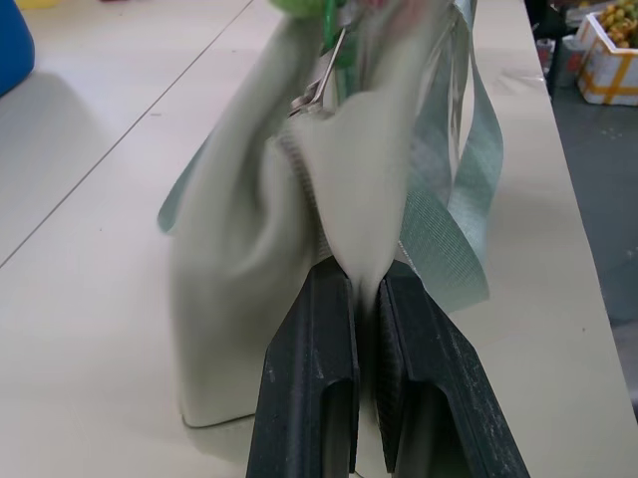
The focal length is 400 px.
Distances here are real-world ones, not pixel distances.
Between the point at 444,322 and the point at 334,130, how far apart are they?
49 mm

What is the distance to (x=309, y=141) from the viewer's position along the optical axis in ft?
0.300

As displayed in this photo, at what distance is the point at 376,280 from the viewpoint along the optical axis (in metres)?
0.077

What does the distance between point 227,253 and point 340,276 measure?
1.12 inches

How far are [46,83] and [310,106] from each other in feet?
1.538

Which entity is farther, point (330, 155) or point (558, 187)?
point (558, 187)

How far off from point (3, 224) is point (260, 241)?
29.6 cm

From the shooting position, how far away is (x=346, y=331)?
6.5cm

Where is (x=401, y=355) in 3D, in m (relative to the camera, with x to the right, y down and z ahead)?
(0.013, 0.018, 0.063)

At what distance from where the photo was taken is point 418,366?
0.201ft

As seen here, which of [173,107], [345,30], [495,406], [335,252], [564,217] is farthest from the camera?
[173,107]

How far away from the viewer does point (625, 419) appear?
19.0cm

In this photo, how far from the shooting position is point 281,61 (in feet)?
0.379

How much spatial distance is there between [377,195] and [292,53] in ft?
0.207

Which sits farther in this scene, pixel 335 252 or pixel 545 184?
pixel 545 184

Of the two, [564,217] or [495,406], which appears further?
[564,217]

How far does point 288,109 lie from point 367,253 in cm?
5.3

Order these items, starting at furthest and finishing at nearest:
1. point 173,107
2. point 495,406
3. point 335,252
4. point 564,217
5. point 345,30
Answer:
point 173,107 → point 564,217 → point 345,30 → point 335,252 → point 495,406

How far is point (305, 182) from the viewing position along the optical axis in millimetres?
90

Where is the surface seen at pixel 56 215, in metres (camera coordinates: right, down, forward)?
(-0.198, -0.019, 0.291)

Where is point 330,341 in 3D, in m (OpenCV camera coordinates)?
(0.002, 0.016, 0.064)

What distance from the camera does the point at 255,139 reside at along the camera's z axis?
0.336ft

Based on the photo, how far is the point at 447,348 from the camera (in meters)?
0.064
